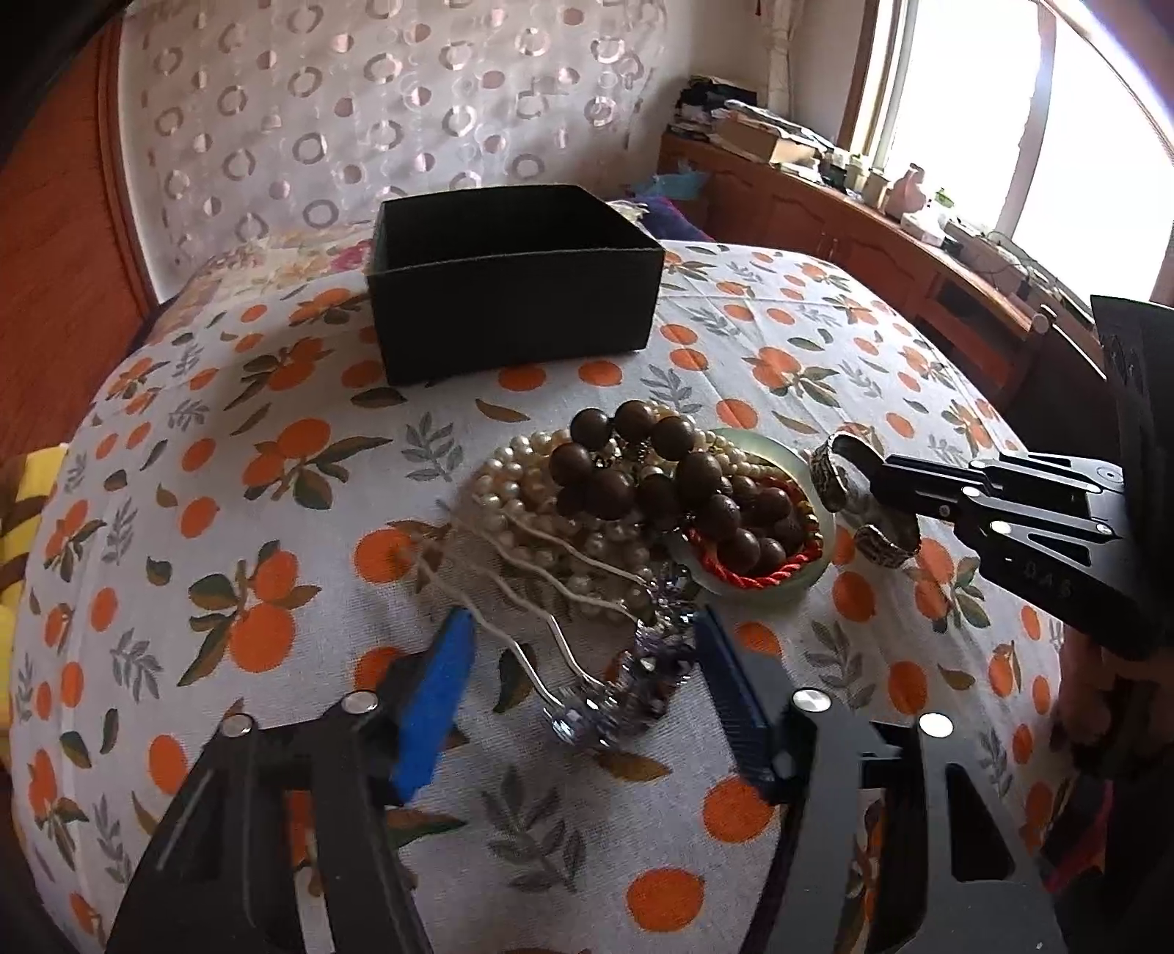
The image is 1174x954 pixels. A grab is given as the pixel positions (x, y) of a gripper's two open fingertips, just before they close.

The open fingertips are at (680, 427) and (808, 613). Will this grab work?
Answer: Yes

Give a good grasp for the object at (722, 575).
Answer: [[699, 427], [783, 625]]

